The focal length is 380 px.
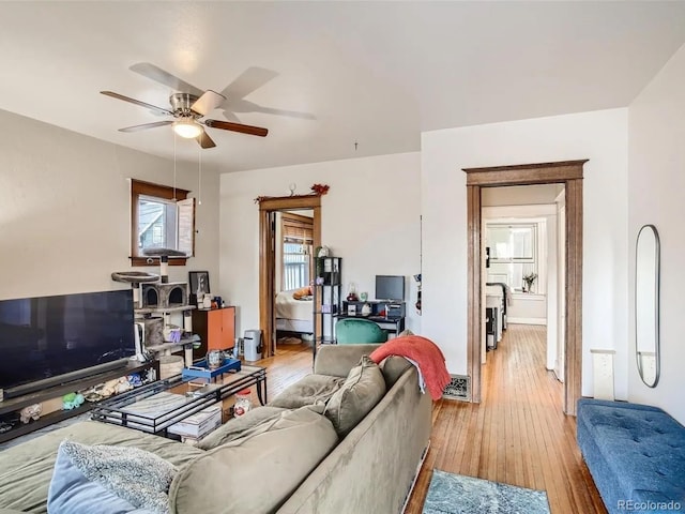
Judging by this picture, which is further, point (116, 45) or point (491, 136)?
point (491, 136)

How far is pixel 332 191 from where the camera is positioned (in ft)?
17.9

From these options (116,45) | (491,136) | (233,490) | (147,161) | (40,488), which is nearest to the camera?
(233,490)

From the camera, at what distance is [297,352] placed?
19.9 ft

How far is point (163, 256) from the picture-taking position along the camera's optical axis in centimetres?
461

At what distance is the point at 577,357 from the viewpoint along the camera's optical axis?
3566mm

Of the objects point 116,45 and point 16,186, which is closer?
point 116,45

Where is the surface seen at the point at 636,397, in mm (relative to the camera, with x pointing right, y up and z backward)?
(2473, -1185, -3201)

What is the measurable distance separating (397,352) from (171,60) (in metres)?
2.46

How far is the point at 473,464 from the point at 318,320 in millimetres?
3206

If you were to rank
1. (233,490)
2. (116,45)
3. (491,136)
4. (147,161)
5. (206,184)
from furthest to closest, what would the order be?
(206,184)
(147,161)
(491,136)
(116,45)
(233,490)

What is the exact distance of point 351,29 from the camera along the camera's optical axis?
223 centimetres

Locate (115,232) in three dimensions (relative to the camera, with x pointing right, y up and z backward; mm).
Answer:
(-2691, 285, -4500)

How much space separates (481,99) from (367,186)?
87.7 inches

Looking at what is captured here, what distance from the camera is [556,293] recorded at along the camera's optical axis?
4.85 m

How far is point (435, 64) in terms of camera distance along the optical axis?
8.70 feet

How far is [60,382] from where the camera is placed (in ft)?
11.3

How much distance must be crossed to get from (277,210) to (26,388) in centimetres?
364

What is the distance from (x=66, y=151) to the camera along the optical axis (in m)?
3.97

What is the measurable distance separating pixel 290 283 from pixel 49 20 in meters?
6.62

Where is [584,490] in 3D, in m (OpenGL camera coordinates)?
(1.54, -1.48, -2.41)

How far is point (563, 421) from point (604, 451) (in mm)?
1474

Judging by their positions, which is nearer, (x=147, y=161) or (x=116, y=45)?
(x=116, y=45)
